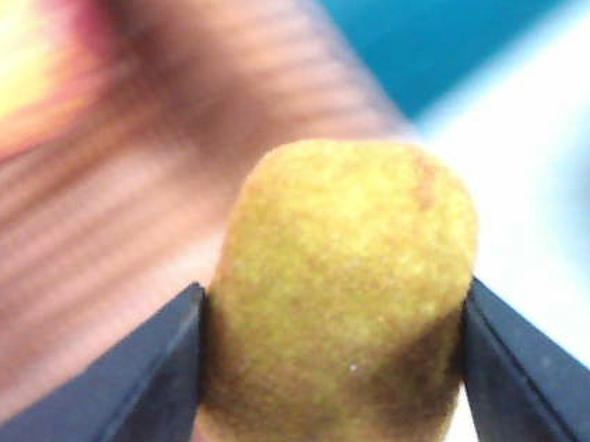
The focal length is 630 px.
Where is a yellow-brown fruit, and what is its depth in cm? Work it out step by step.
Pixel: (337, 304)
Edge pixels: (209, 300), (461, 321)
Size in pixels = sqrt((461 - 209)**2 + (321 - 300)**2) = 253 px
True size ~ 4.4 cm
Depth = focal length * true size / size in pixels = 630 * 4.4 / 253 = 11.0 cm
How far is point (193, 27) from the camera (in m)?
0.248
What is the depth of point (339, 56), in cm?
28.1
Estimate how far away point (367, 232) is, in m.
0.105
